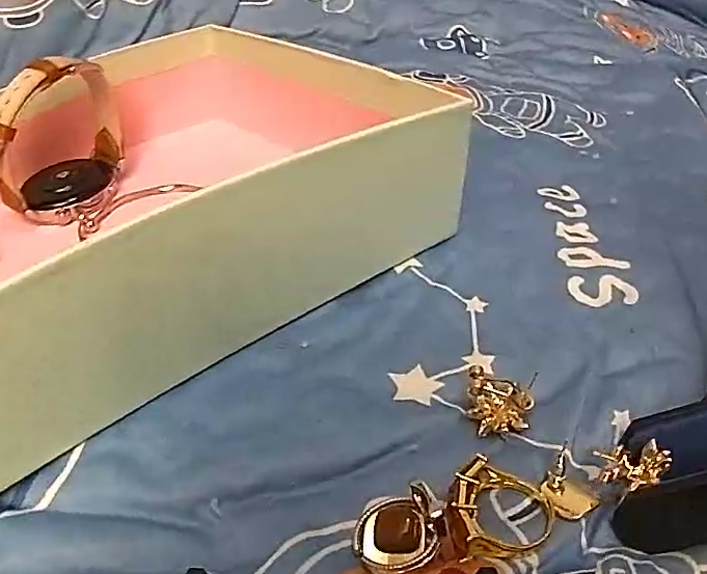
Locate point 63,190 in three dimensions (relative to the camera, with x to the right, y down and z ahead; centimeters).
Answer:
(-10.9, -4.1, 22.6)

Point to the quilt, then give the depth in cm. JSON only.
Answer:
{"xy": [651, 111], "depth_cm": 32.5}

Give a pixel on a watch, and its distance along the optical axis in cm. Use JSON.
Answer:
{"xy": [58, 162], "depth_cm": 24.9}

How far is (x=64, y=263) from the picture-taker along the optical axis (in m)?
0.12

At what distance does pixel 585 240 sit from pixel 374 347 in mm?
95

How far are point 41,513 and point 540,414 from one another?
0.12m

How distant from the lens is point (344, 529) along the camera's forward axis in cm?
12.3

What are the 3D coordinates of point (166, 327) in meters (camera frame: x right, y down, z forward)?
(-0.043, 0.009, 0.144)

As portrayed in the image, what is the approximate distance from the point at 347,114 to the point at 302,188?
0.281 feet

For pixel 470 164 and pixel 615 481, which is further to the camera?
pixel 470 164

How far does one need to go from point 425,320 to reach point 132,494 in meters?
0.09

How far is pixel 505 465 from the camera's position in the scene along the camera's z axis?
0.457ft

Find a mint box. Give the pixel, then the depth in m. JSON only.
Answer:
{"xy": [131, 289], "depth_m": 0.132}

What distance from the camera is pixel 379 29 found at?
1.298ft

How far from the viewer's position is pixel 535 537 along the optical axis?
0.12m

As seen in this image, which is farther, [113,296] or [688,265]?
[688,265]

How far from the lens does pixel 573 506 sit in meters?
0.13

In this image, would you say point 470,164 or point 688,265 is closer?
point 688,265

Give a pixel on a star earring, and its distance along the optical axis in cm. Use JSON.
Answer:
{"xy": [499, 401], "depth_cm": 15.3}

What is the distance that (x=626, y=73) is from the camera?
1.226ft

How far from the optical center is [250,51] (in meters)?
0.26
